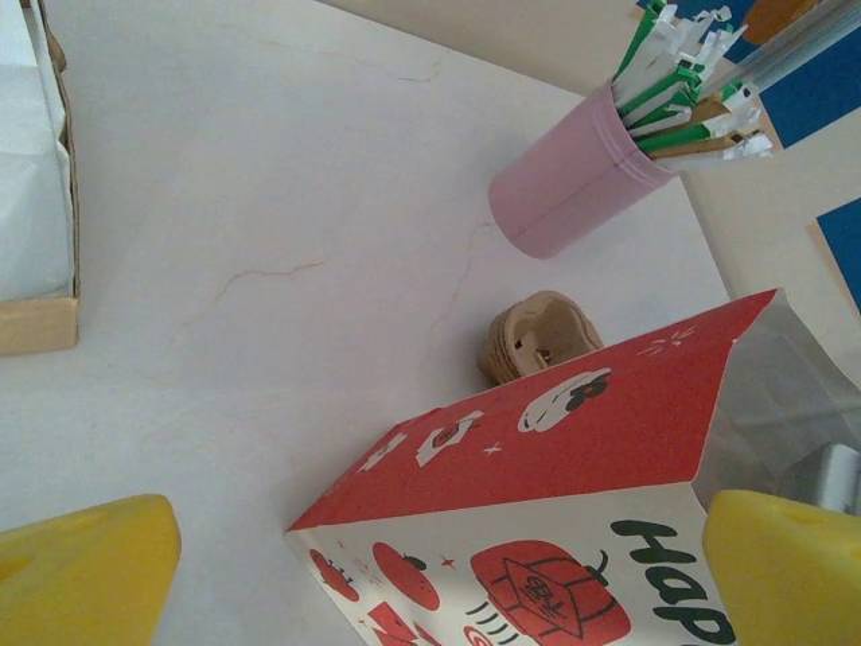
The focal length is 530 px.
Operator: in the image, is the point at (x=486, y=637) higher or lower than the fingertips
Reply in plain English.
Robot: In the image, the point at (x=486, y=637) appears lower than the fingertips.
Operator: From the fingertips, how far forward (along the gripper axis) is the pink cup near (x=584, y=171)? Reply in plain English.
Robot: Along the tool axis, the pink cup near (x=584, y=171) sits beyond the tool tip by 39.3 cm.
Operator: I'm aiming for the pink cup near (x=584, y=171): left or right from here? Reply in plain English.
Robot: Relative to the gripper, the pink cup near (x=584, y=171) is on the right.
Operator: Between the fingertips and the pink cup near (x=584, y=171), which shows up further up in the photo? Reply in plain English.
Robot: In the photo, the pink cup near (x=584, y=171) appears further up.
